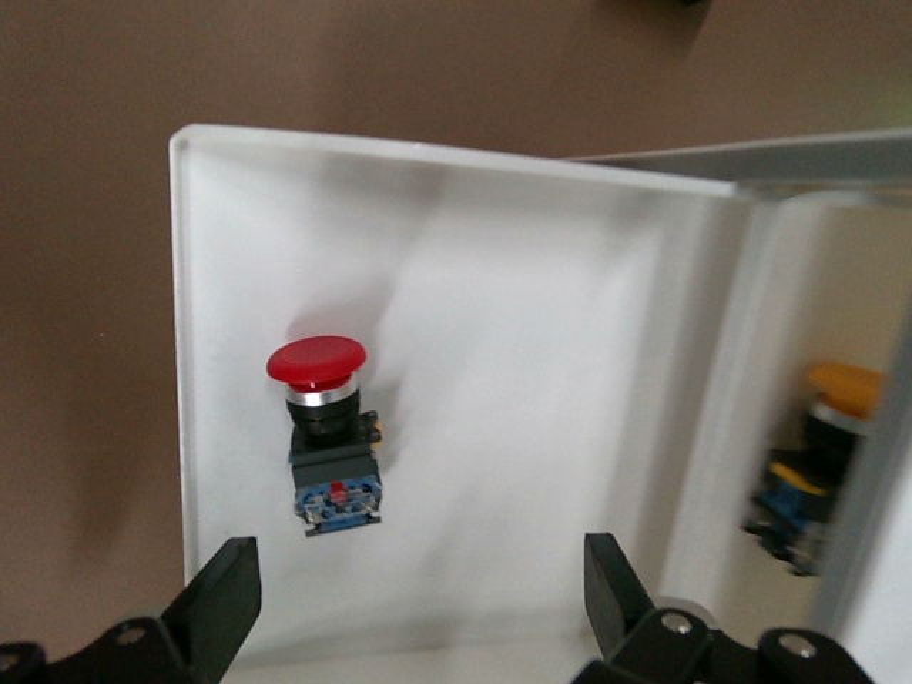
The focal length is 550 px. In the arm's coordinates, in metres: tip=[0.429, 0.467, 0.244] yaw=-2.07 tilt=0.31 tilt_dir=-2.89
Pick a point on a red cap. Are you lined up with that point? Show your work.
Red cap: at (315, 364)
Going straight down, the gripper lands at: (391, 416)
Gap right in the picture ≈ -0.029 m
Gap up in the picture ≈ 0.037 m
Picture right, in the arm's axes = (cos(yaw), sin(yaw)) = (cos(-2.07), sin(-2.07)) = (-0.479, -0.878)
Picture up, in the arm's axes = (-sin(yaw), cos(yaw)) = (0.878, -0.479)
Move = gap right * picture right + gap up * picture up = -0.029 * (-0.479, -0.878) + 0.037 * (0.878, -0.479) = (0.046, 0.008) m
Goal = tip + move = (0.429, 0.467) + (0.046, 0.008) = (0.475, 0.475) m
Length of the move = sqrt(0.046^2 + 0.008^2) = 0.047 m
Lined up (within 0.02 m)? 0.047 >= 0.02, so no
